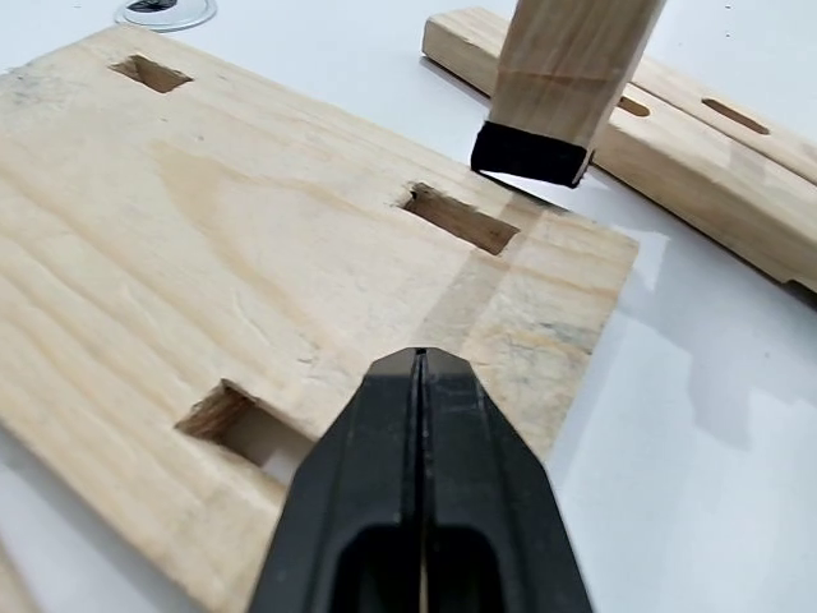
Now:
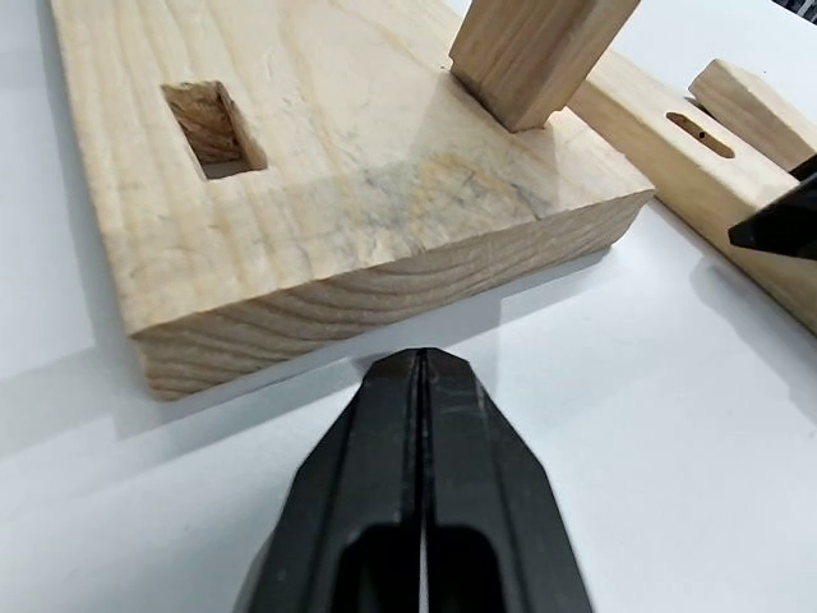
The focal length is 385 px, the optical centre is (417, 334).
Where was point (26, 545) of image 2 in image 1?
out of view
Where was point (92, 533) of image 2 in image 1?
out of view
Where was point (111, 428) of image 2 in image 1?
out of view
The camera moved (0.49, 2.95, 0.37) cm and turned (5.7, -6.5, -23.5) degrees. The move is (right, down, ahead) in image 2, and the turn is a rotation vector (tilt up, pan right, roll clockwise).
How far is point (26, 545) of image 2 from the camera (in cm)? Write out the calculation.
In image 1: out of view, so can't triangulate
Depth ≈ 6.0 cm
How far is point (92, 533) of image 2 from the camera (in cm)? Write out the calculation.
In image 1: out of view, so can't triangulate
Depth ≈ 6.3 cm
